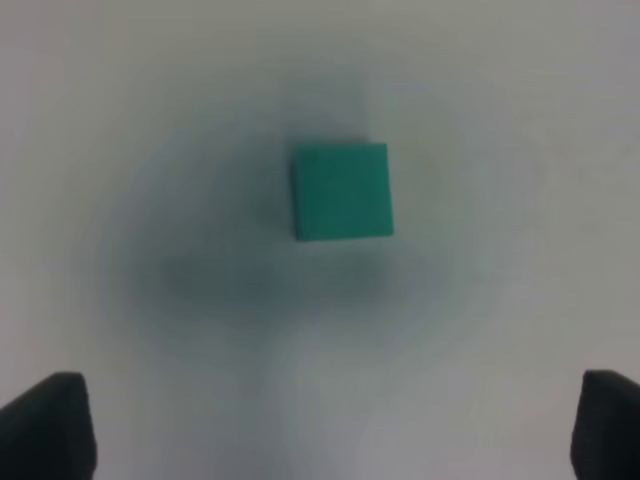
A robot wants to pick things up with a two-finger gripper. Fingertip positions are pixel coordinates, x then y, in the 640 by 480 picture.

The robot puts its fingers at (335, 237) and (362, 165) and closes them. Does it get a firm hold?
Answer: No

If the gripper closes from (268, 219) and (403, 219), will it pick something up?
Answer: Yes

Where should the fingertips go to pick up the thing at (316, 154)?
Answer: [[270, 200], [400, 195]]

